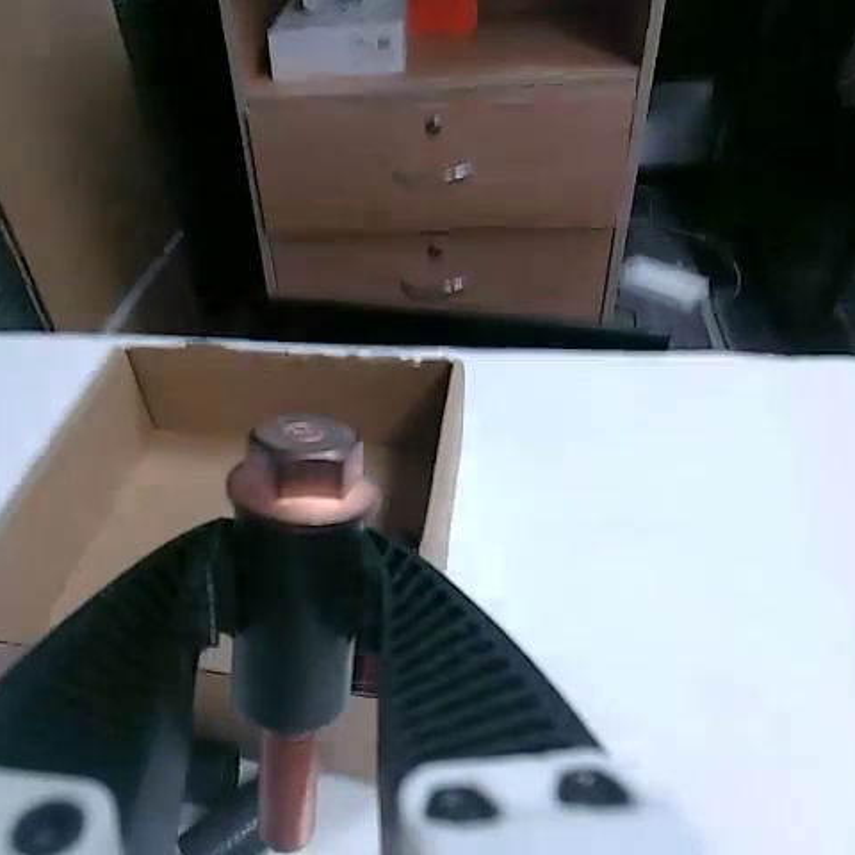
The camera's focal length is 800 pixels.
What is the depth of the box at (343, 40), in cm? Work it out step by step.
Physical span ≈ 18.7 cm
Edges: (268, 40), (405, 40)
Span in the image = 405 - 268 = 137 px
Distance = focal length · physical span / span in the image = 800 · 18.7 / 137 = 109.2 cm
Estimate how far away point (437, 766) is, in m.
0.080
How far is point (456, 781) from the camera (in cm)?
7.8
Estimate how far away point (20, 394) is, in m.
0.426
